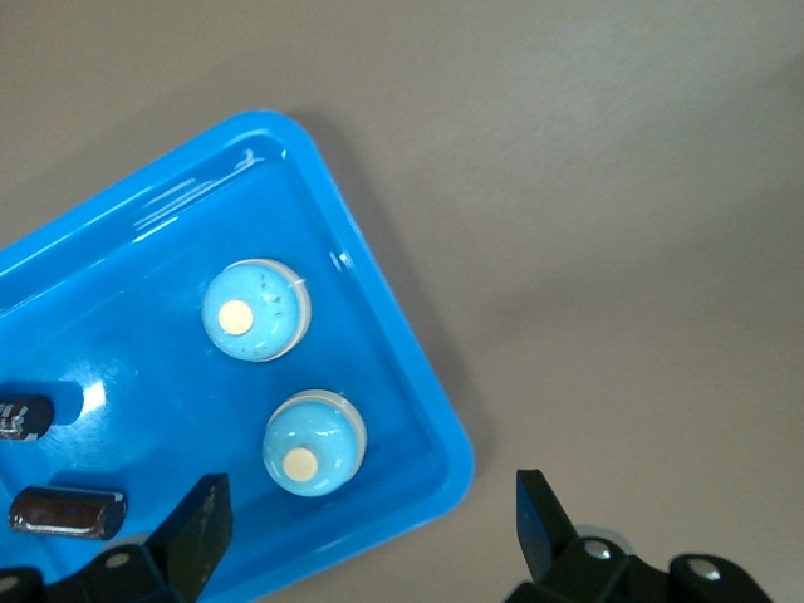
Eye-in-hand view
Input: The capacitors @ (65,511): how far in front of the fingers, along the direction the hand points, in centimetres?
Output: 13.3
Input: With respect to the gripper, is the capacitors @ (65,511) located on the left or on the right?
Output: left
